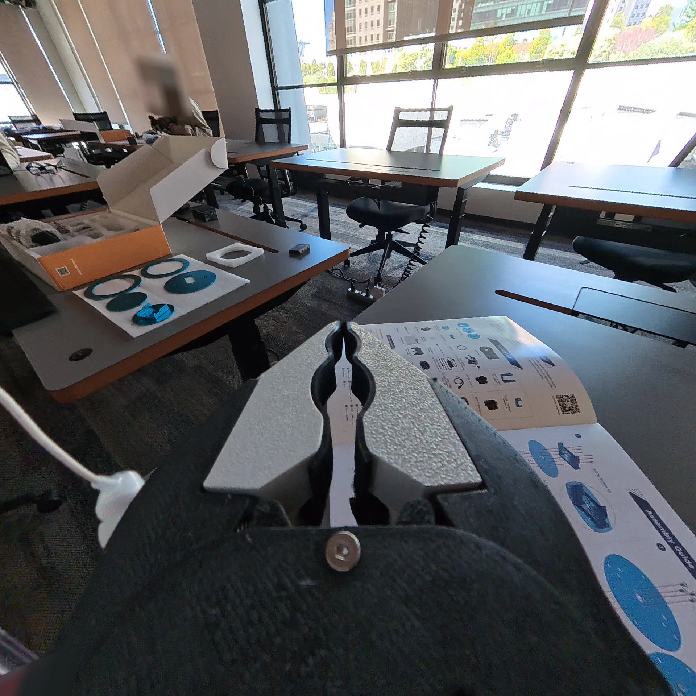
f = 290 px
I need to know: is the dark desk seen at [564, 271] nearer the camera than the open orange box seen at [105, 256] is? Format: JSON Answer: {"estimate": true}
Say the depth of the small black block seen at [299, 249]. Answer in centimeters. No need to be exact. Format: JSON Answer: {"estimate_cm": 85}
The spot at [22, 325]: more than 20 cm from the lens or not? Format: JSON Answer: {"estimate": true}
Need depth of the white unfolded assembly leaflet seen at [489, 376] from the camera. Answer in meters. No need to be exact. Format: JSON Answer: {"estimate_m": 0.34}
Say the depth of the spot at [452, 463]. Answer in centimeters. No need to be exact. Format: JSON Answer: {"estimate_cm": 7}
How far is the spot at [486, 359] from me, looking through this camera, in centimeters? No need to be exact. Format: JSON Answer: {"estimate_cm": 36}
